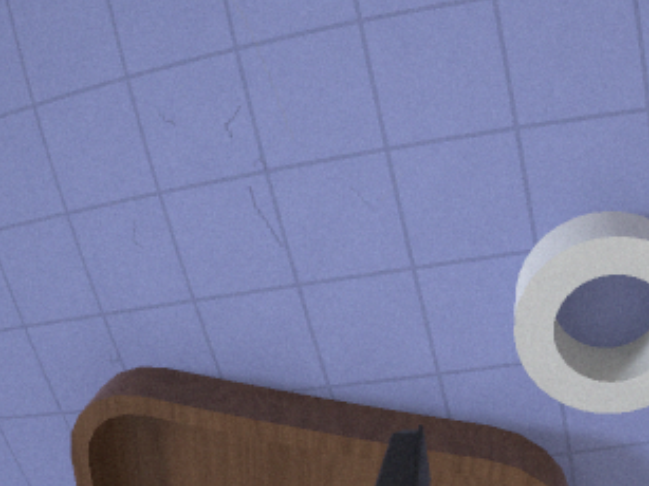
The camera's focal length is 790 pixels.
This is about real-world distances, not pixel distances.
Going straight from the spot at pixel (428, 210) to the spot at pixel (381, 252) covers 0.019 m.
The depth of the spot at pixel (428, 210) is 0.213 m.
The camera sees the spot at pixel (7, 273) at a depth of 0.257 m.
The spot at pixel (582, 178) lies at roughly 0.199 m from the camera.
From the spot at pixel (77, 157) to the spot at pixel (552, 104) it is 0.140 m.
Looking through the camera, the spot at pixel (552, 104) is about 0.194 m away.
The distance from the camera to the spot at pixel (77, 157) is 0.234 m.
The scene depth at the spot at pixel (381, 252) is 0.221 m.
